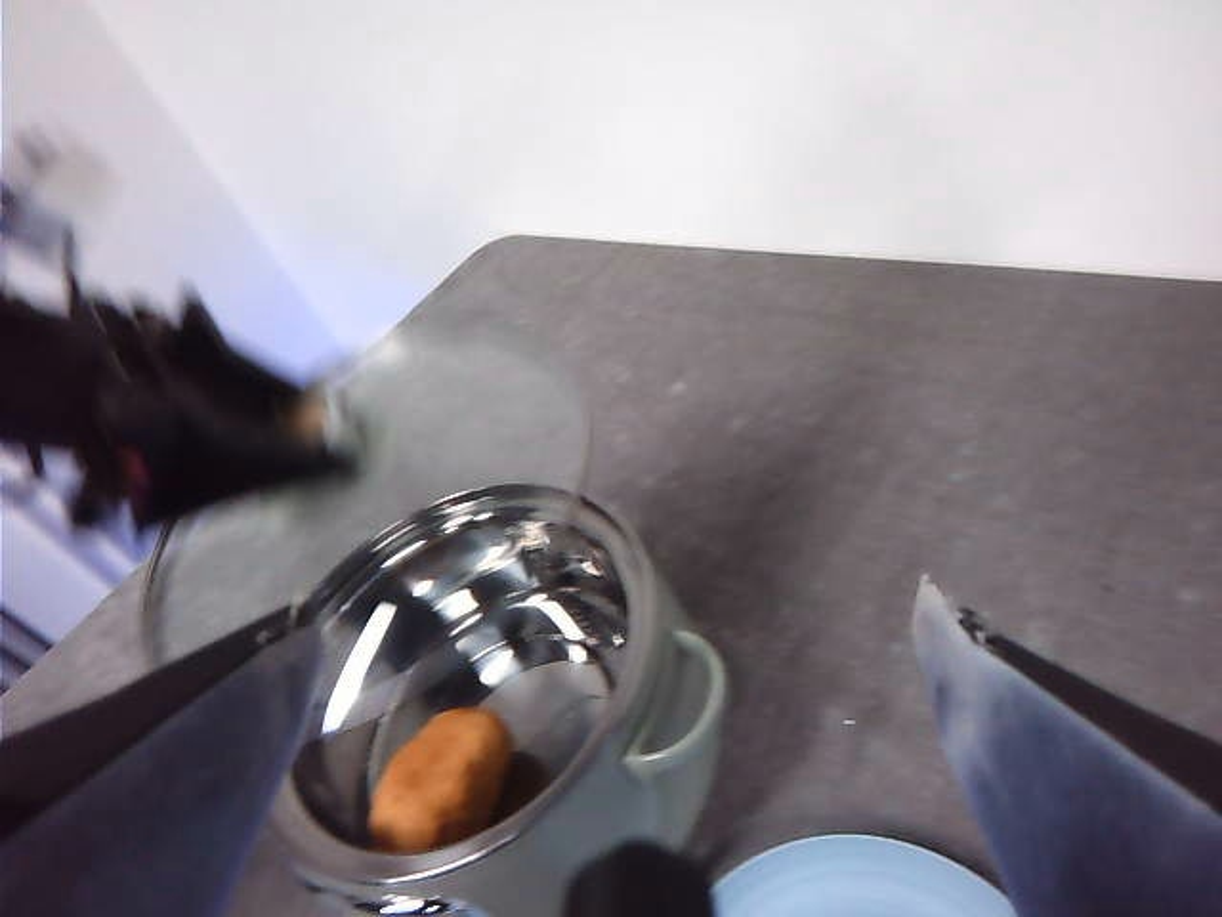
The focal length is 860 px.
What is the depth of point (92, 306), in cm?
35.8
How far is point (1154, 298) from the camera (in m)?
0.64
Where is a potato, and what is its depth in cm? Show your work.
Position in the image: (442, 776)
Edges: (379, 780), (505, 780)
Apparent size = 505 - 379 = 126 px
Actual size: about 6.6 cm
Depth = focal length * actual size / apparent size = 860 * 6.6 / 126 = 45.0 cm
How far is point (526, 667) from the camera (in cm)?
56.5
